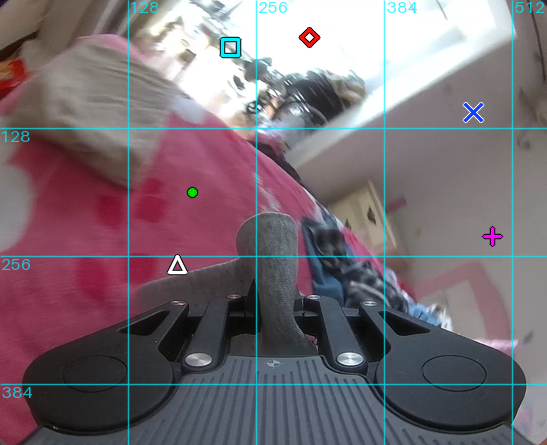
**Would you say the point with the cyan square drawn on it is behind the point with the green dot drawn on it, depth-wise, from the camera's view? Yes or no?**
Yes

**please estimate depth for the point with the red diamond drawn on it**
2.29 meters from the camera.

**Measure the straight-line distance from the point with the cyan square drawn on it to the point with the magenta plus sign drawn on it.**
About 2.99 meters apart.

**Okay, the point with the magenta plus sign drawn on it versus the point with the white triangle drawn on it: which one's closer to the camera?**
the point with the white triangle drawn on it

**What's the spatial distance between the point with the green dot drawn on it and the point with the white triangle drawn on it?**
It's about 0.13 meters.

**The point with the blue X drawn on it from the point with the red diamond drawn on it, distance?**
1.93 meters

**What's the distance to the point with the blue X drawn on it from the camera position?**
About 1.31 meters.

